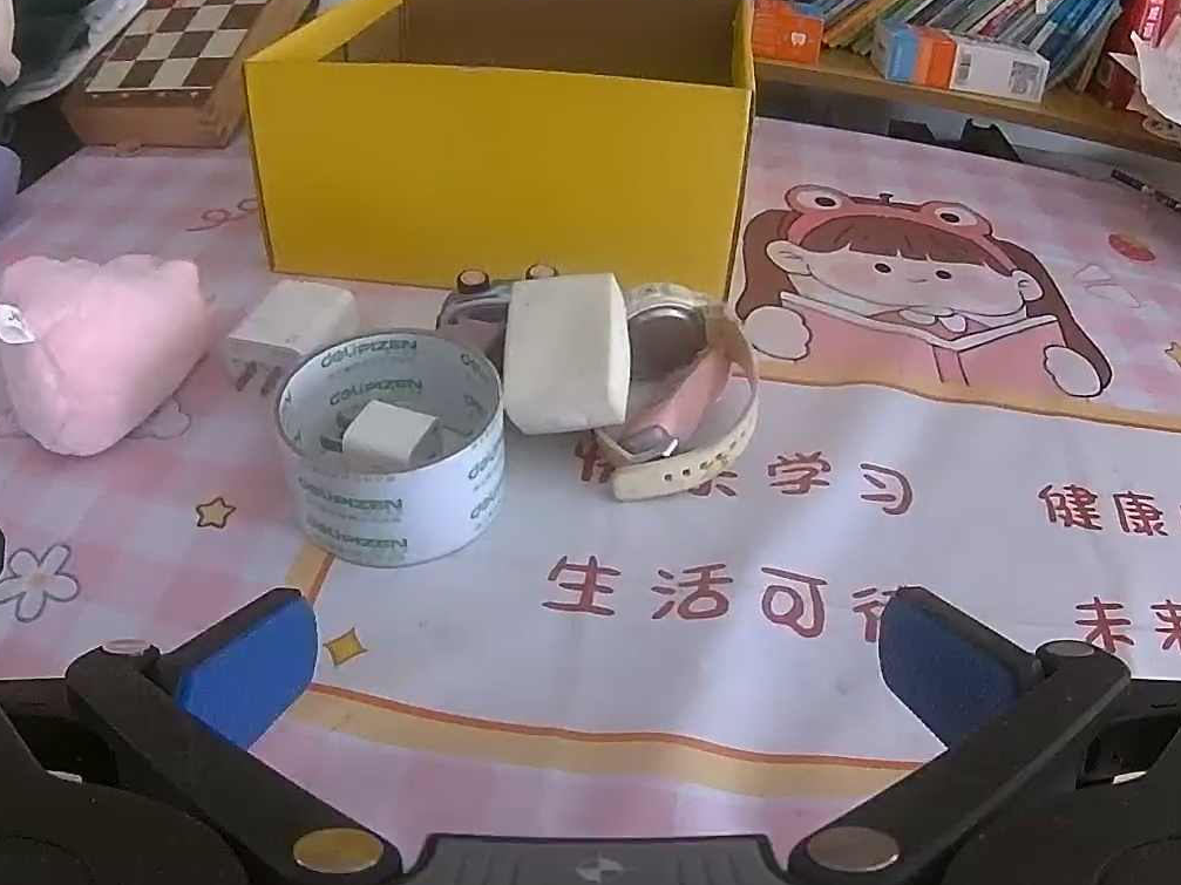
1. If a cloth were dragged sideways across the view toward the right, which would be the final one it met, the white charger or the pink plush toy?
the white charger
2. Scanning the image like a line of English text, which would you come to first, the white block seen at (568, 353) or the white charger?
the white charger
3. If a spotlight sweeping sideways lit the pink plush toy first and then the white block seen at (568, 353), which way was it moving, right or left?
right
